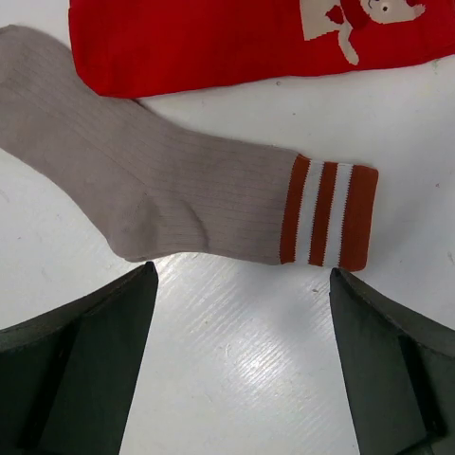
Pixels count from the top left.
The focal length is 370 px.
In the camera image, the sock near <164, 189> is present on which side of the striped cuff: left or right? left
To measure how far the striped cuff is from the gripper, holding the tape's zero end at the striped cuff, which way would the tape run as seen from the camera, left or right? left
